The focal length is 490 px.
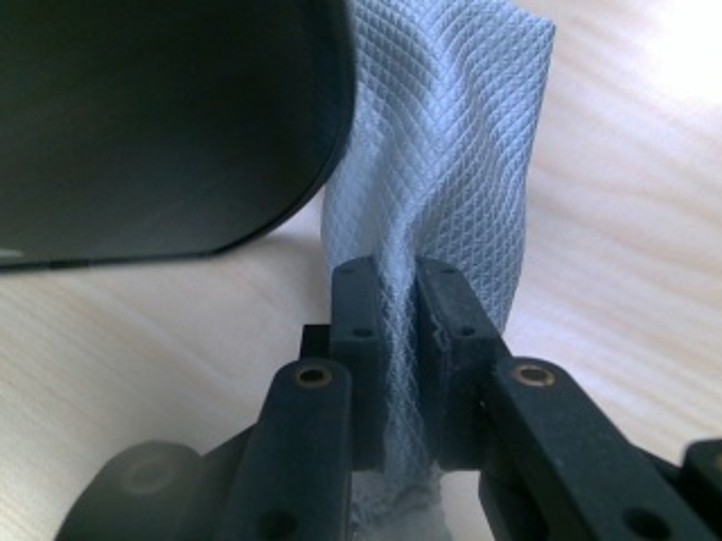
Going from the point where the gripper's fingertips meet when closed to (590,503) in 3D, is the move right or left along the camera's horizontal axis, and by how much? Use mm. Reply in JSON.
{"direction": "right", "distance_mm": 16}

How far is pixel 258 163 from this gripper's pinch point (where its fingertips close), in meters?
0.048

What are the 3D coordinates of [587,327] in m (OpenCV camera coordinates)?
(0.080, 0.020, 0.174)

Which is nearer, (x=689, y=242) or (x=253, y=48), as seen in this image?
(x=253, y=48)

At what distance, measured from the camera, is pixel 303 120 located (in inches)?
4.42

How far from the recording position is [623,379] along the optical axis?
0.171 meters

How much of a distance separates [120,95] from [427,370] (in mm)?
81

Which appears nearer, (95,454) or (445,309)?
(445,309)

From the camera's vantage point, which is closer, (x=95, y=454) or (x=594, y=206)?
(x=95, y=454)

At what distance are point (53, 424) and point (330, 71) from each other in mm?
141

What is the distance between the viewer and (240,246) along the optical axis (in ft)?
0.554

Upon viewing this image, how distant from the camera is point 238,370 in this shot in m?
0.162

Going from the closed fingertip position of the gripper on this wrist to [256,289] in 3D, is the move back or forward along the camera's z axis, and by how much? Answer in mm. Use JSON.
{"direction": "forward", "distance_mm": 56}

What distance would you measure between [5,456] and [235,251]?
97 mm

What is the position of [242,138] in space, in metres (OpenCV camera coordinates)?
(-0.028, -0.031, 0.115)

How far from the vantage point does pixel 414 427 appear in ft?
0.299

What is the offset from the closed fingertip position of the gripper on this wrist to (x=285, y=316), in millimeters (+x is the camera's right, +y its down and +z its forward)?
(-32, 9, 54)

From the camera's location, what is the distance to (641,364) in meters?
0.173

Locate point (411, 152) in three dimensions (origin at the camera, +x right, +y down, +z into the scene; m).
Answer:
(0.011, -0.025, 0.103)

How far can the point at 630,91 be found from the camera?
19.7cm

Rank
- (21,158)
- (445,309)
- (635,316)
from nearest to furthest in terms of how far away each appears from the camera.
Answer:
(445,309), (21,158), (635,316)

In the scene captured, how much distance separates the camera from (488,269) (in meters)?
0.112

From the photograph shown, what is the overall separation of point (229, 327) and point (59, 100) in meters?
0.088

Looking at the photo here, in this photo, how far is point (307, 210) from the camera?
0.578 feet

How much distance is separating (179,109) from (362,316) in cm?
6.2

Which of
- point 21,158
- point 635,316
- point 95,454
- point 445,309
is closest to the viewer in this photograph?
point 445,309

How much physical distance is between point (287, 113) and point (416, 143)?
1.17 inches
